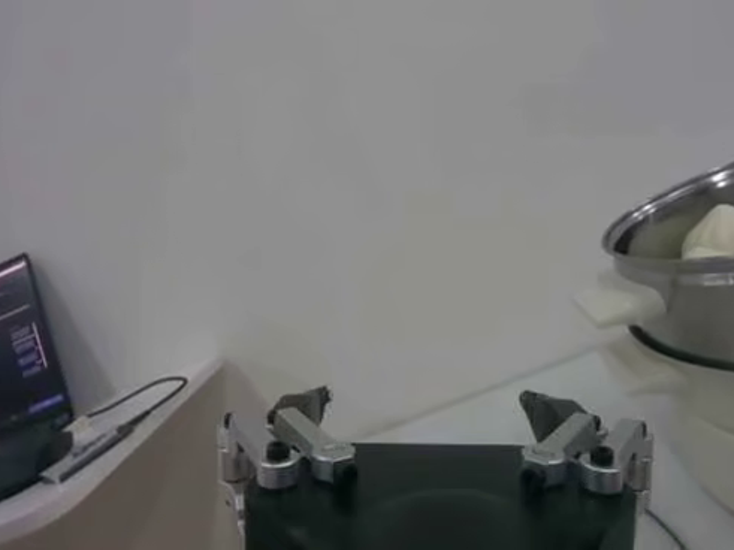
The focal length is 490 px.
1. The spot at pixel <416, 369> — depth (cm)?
Around 70.9 centimetres.
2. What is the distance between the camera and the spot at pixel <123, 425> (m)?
About 0.524 metres.
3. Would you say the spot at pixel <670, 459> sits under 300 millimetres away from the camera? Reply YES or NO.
NO
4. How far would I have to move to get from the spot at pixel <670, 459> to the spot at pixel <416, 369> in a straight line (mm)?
Best guess: 352 millimetres.
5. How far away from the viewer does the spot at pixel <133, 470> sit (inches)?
Approximately 30.9 inches.
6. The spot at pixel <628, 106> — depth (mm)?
Estimated at 602 millimetres.
